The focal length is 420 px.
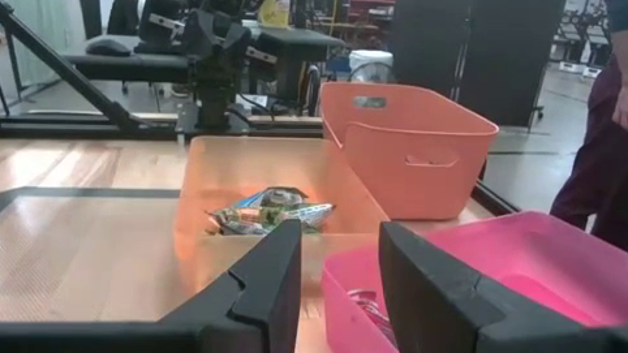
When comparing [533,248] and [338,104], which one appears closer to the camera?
[533,248]

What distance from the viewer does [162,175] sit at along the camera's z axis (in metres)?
0.583

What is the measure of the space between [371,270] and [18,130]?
635mm

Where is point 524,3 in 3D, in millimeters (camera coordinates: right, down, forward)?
(1625, -1341, 3253)

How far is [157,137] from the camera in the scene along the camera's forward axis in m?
0.708

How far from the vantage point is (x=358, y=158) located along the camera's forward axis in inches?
18.89

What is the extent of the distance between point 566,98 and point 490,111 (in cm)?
237.2

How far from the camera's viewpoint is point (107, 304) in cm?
33.9

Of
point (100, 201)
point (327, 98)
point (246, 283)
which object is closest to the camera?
point (246, 283)

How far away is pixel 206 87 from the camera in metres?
0.686

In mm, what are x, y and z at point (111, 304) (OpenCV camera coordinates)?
(-164, 103, 339)

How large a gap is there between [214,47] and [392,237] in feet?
1.565

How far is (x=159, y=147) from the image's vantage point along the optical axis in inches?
26.77

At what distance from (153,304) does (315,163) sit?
293 mm

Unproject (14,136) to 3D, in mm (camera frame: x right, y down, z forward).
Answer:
(-486, -65, 664)

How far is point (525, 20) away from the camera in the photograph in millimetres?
3300

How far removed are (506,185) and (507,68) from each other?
43.00 inches

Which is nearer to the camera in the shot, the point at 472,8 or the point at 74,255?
the point at 74,255

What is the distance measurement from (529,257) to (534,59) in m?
3.539

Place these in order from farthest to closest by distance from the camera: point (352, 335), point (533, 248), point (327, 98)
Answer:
point (327, 98), point (533, 248), point (352, 335)

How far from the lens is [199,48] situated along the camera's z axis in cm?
52.2

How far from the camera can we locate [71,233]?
0.427m

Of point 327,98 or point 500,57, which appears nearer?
point 327,98
